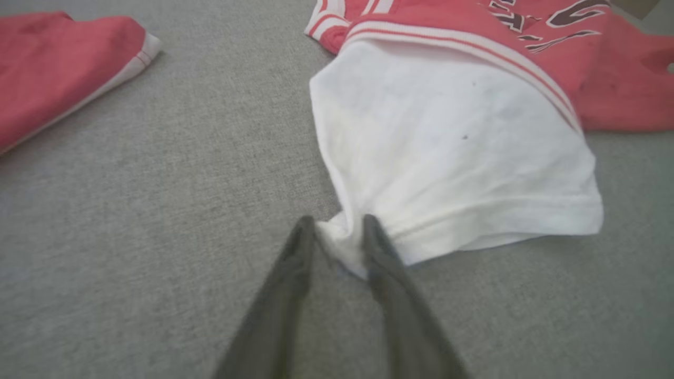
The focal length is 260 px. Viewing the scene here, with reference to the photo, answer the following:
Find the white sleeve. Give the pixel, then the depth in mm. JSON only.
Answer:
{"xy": [447, 131], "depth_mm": 104}

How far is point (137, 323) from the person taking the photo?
80 mm

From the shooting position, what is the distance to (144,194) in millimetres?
99

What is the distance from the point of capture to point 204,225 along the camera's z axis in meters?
0.097

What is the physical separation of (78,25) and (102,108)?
52 millimetres

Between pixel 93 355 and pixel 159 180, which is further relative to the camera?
pixel 159 180

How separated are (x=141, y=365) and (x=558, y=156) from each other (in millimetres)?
172

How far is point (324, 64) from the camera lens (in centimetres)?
15.2

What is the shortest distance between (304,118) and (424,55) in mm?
62

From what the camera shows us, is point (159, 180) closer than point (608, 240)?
Yes

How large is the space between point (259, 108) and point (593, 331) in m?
0.184

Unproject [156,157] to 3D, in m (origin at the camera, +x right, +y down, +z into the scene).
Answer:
(-0.077, -0.019, 0.107)

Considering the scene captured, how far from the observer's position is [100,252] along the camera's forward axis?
87 mm

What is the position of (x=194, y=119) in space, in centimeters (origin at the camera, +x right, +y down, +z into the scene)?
(-6.7, -3.9, 12.0)

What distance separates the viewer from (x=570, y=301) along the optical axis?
10.9 centimetres

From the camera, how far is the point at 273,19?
17.4cm

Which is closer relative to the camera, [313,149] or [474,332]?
[474,332]

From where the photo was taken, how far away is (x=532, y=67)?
11.2 cm
